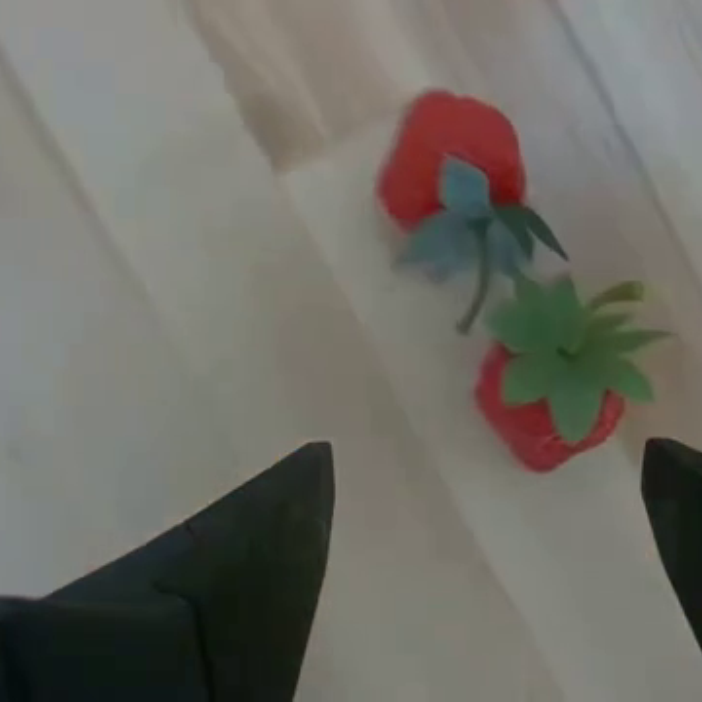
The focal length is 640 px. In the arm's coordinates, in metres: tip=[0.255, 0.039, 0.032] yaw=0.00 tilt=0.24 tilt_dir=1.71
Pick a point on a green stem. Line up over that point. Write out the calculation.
Green stem: pixel (468, 324)
Where the gripper would land: (481, 416)
Offset right in the picture ≈ -0.002 m
Offset up in the picture ≈ 0.020 m
Picture right, in the arm's axes = (cos(yaw), sin(yaw)) = (cos(0.00), sin(0.00)) = (1.000, 0.000)
Picture up, in the arm's axes = (-sin(yaw), cos(yaw)) = (0.000, 1.000)
Move = offset right · picture right + offset up · picture up = -0.002 · (1.000, 0.000) + 0.020 · (0.000, 1.000) = (-0.002, 0.020) m
Target = tip + move = (0.255, 0.039) + (-0.002, 0.020) = (0.253, 0.059) m
Length of the move = √((-0.002)² + 0.020²) = 0.02010 m
Lined up before the move (within 0.02 m)? 0.02010 ≥ 0.02, so no
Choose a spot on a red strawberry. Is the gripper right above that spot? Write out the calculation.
Red strawberry: pixel (459, 127)
Where the gripper would land: (481, 416)
Offset right in the picture ≈ -0.005 m
Offset up in the picture ≈ 0.062 m
Picture right, in the arm's axes = (cos(yaw), sin(yaw)) = (cos(0.00), sin(0.00)) = (1.000, 0.000)
Picture up, in the arm's axes = (-sin(yaw), cos(yaw)) = (0.000, 1.000)
Move = offset right · picture right + offset up · picture up = -0.005 · (1.000, 0.000) + 0.062 · (0.000, 1.000) = (-0.005, 0.062) m
Target = tip + move = (0.255, 0.039) + (-0.005, 0.062) = (0.250, 0.101) m
Length of the move = √((-0.005)² + 0.062²) = 0.062 m
Lined up (within 0.02 m)? 0.062 ≥ 0.02, so no
